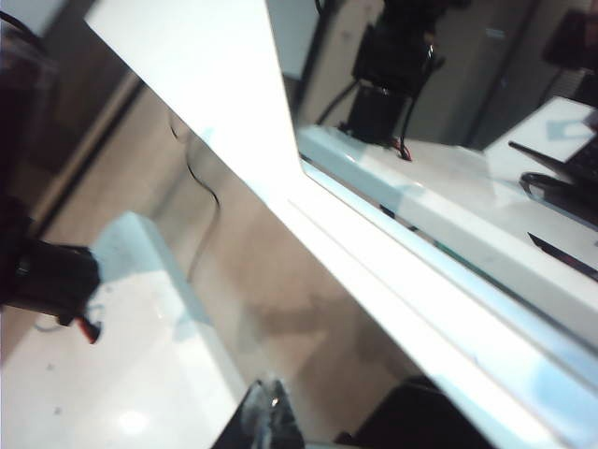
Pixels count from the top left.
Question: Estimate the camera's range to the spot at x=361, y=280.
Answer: 21.9 cm or so.

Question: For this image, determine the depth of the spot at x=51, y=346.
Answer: Its depth is about 41.1 cm.

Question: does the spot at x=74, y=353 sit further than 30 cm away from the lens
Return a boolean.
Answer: True

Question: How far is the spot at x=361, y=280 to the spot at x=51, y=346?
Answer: approx 34.4 cm

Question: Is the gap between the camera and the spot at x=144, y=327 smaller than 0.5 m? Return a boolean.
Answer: True

